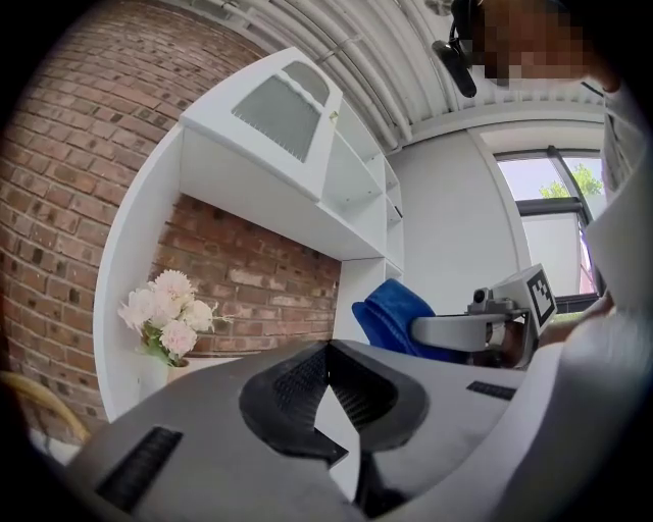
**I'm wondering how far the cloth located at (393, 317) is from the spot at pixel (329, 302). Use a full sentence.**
The estimated distance from the cloth located at (393, 317) to the spot at pixel (329, 302) is 689mm.

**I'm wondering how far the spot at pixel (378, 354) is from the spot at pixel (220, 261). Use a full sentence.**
The estimated distance from the spot at pixel (378, 354) to the spot at pixel (220, 261) is 518mm.

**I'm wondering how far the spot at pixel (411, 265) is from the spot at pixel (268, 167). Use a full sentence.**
The estimated distance from the spot at pixel (411, 265) to the spot at pixel (268, 167) is 1188mm.

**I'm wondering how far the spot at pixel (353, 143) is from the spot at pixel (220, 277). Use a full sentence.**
The estimated distance from the spot at pixel (353, 143) to the spot at pixel (220, 277) is 913mm.

